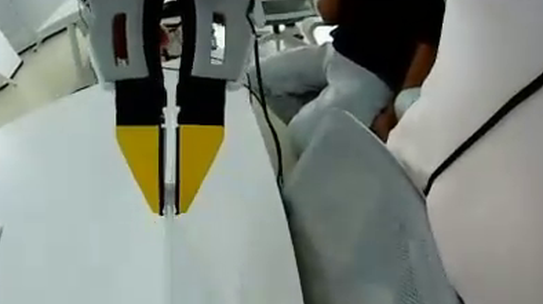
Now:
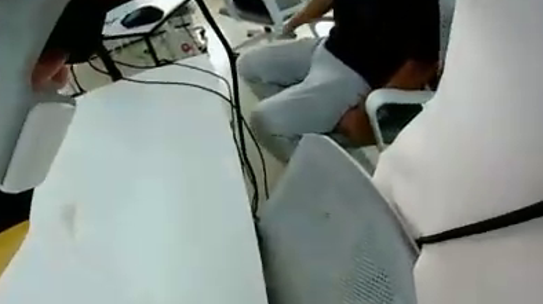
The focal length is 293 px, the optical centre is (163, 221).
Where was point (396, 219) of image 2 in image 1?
[407, 176]
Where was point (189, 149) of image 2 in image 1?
hidden
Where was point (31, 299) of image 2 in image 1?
[59, 267]
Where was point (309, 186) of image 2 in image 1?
[332, 155]
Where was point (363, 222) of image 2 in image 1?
[379, 181]
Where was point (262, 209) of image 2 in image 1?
[287, 181]
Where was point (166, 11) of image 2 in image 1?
hidden
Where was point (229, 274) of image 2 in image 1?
[259, 237]
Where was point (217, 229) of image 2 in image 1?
[246, 198]
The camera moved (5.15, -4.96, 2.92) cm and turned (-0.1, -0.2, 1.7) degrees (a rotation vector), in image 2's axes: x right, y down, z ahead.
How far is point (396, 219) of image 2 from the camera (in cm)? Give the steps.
Same point in image 1: (407, 176)
Lens distortion: too large to triangulate
Depth by eye ≈ 18.1 cm
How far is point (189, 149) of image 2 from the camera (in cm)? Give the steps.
Same point in image 1: hidden, so can't triangulate
Depth by eye ≈ 49.3 cm
